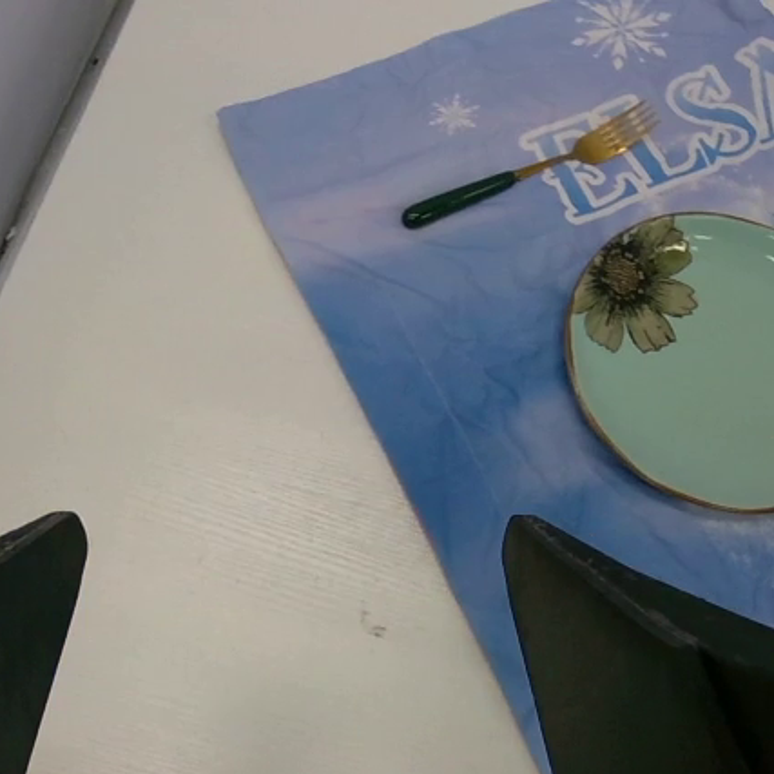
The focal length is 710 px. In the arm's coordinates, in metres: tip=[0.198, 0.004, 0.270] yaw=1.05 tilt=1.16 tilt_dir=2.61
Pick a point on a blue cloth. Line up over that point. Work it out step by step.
Blue cloth: pixel (443, 318)
Spot straight below the gripper: (296, 601)
Offset right in the image ≈ 0.089 m
Offset up in the image ≈ 0.176 m
Image right, in the arm's axes = (cos(yaw), sin(yaw)) = (cos(1.05), sin(1.05)) = (0.498, 0.867)
Image up, in the arm's axes = (-sin(yaw), cos(yaw)) = (-0.867, 0.498)
Move = offset right × image right + offset up × image up = 0.089 × (0.498, 0.867) + 0.176 × (-0.867, 0.498) = (-0.108, 0.165) m
Target = tip + move = (0.198, 0.004) + (-0.108, 0.165) = (0.090, 0.169) m
Length of the move = √((-0.108)² + 0.165²) = 0.197 m
Lined up to begin with (within 0.02 m)? 0.197 ≥ 0.02, so no
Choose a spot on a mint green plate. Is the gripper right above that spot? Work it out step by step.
Mint green plate: pixel (724, 357)
Spot straight below the gripper: (296, 601)
Offset right in the image ≈ 0.267 m
Offset up in the image ≈ 0.151 m
Image right, in the arm's axes = (cos(yaw), sin(yaw)) = (cos(1.05), sin(1.05)) = (0.498, 0.867)
Image up, in the arm's axes = (-sin(yaw), cos(yaw)) = (-0.867, 0.498)
Move = offset right × image right + offset up × image up = 0.267 × (0.498, 0.867) + 0.151 × (-0.867, 0.498) = (0.002, 0.307) m
Target = tip + move = (0.198, 0.004) + (0.002, 0.307) = (0.200, 0.311) m
Length of the move = √(0.002² + 0.307²) = 0.307 m
Lined up (within 0.02 m)? 0.307 ≥ 0.02, so no
